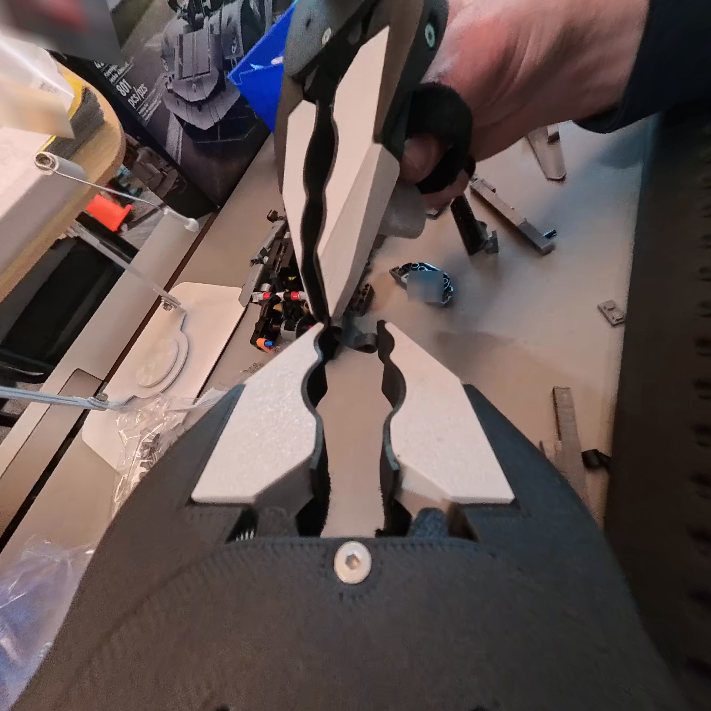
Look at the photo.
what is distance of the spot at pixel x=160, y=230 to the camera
Somewhere near 536 millimetres.
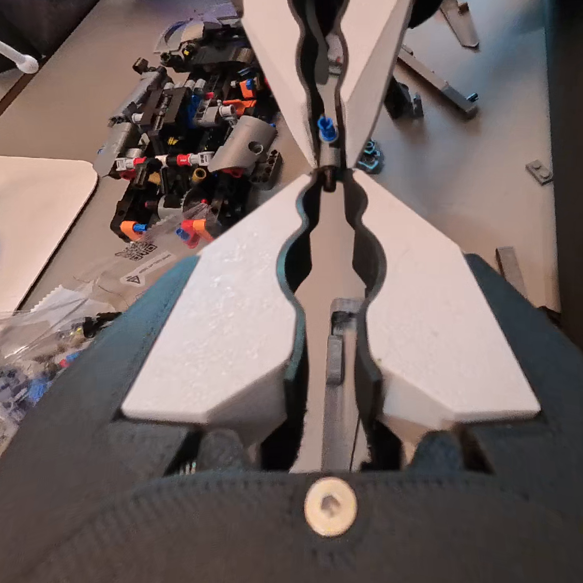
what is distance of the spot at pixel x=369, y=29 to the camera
Somewhere near 126 millimetres.
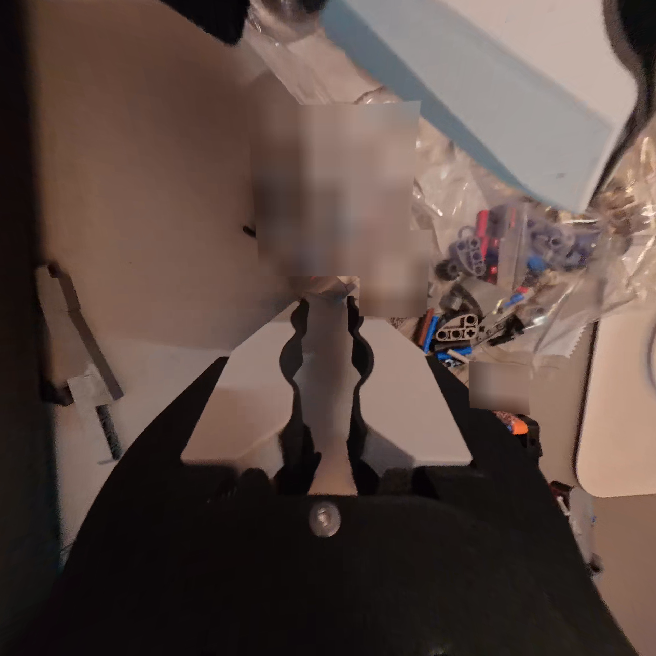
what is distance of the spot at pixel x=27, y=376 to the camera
Somewhere near 128 millimetres.
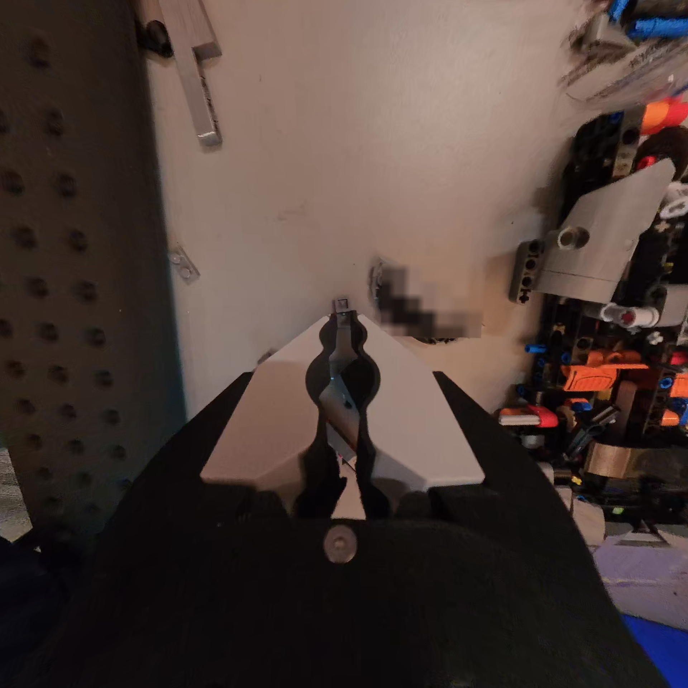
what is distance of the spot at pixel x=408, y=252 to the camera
Somewhere near 147 millimetres.
